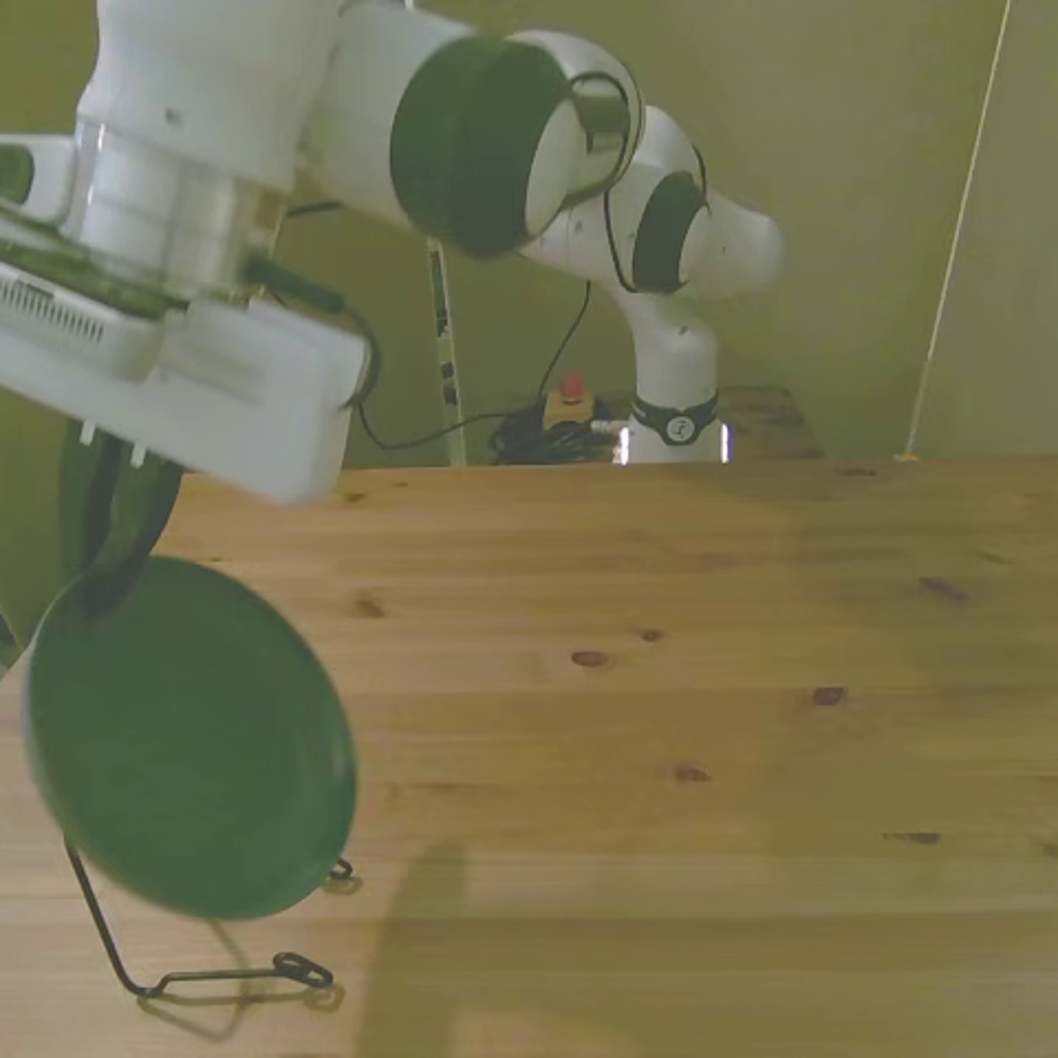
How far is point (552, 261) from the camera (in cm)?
79.4
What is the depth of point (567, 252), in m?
0.769
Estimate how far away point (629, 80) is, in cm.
64.5
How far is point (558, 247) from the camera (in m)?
0.770
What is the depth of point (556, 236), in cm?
76.2
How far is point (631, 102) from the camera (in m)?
0.640
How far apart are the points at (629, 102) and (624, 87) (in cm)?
1.1
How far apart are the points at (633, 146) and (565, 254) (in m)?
0.125
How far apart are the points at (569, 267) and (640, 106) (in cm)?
16.2
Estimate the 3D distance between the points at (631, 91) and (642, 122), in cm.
3.2
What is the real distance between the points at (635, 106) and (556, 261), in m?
0.168
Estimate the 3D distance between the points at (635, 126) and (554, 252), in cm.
14.7
